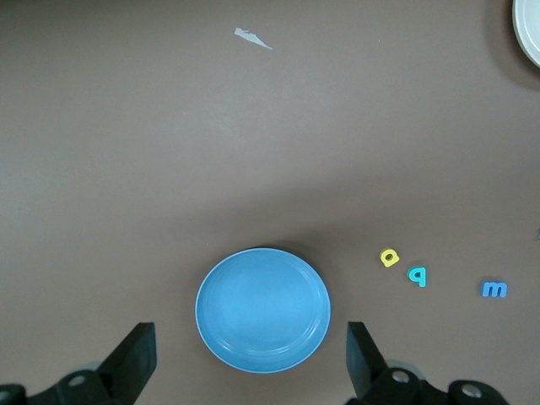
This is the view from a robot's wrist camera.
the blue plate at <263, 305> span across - 0.196 m
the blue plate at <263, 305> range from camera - 0.495 m
